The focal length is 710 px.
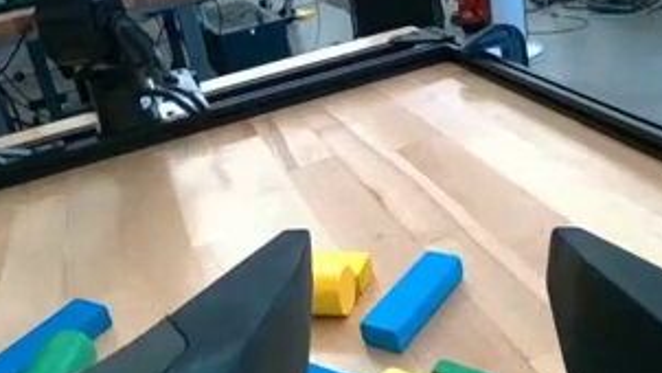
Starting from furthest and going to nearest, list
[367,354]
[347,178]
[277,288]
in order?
[347,178], [367,354], [277,288]

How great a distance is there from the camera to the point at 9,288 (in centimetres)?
53.0

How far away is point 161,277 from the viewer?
0.500 metres

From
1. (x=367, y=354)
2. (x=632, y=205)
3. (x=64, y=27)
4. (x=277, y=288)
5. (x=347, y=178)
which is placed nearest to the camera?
(x=277, y=288)

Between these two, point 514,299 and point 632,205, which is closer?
point 514,299

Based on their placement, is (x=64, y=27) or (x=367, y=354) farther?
(x=64, y=27)

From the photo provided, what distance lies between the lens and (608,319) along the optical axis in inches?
3.32

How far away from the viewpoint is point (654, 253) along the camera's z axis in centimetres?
41.3

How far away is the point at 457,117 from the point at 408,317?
32.4cm

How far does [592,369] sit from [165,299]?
413 millimetres

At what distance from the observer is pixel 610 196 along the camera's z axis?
48.0cm

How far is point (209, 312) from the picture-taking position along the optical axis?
0.257 feet

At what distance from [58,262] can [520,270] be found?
0.345m

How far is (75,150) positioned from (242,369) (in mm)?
718

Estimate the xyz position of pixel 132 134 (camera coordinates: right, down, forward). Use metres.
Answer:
(-0.206, -0.055, 0.751)

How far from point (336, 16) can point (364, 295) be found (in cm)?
312.0

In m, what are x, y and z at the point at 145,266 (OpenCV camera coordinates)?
(-0.132, 0.057, 0.521)

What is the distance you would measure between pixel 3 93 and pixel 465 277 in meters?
1.626

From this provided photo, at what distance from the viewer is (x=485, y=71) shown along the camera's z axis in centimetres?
76.0

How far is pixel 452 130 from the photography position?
2.093 ft

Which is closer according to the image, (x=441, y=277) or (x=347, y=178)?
(x=441, y=277)

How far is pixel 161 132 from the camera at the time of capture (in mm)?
759

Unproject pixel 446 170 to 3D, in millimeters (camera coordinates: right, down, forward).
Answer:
(93, -14, 570)
